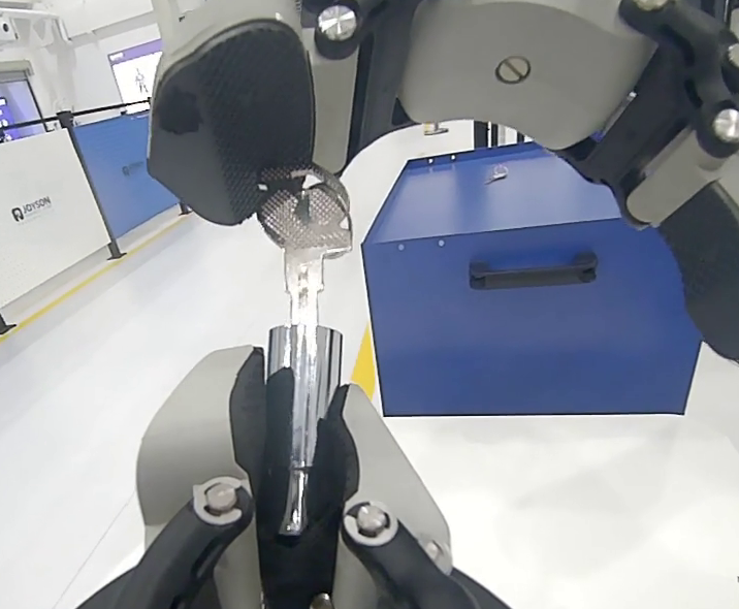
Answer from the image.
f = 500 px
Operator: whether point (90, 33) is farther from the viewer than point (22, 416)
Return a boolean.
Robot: True
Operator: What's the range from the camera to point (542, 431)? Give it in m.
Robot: 0.61 m
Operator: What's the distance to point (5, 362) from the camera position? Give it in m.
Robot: 2.49 m
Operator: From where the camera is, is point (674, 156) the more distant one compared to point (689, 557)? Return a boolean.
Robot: False
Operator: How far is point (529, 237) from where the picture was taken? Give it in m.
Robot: 0.64 m
